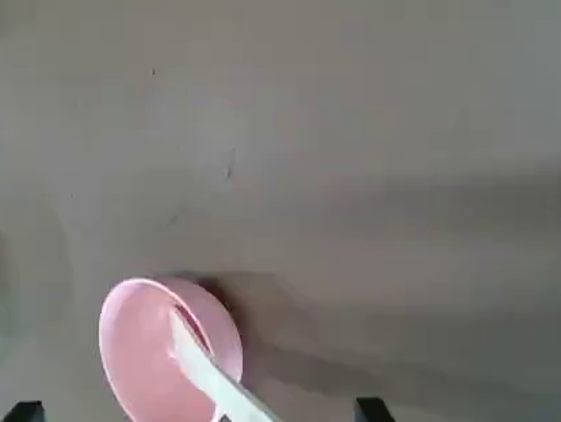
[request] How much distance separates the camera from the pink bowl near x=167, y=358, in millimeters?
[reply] approximately 405 millimeters
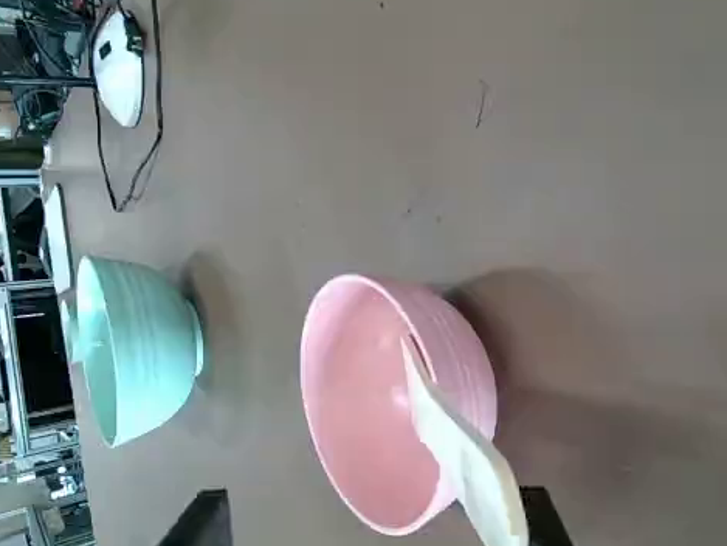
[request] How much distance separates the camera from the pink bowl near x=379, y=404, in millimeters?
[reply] approximately 326 millimeters
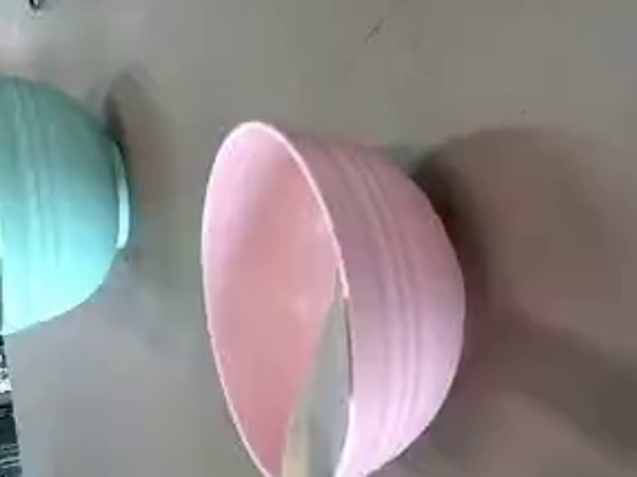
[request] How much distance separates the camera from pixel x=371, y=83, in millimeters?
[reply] approximately 312 millimeters
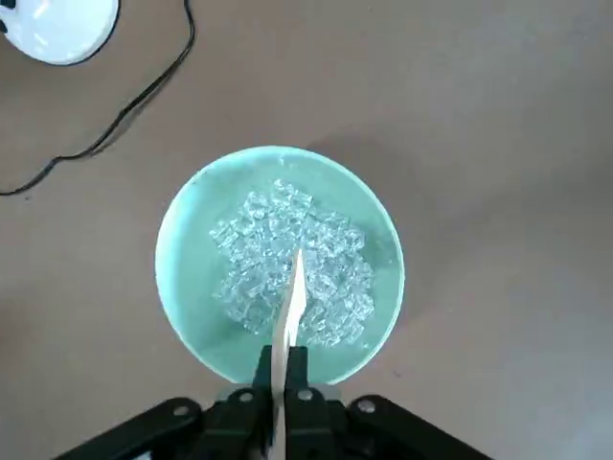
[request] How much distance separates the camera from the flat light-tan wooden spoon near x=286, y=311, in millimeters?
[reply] approximately 142 millimeters
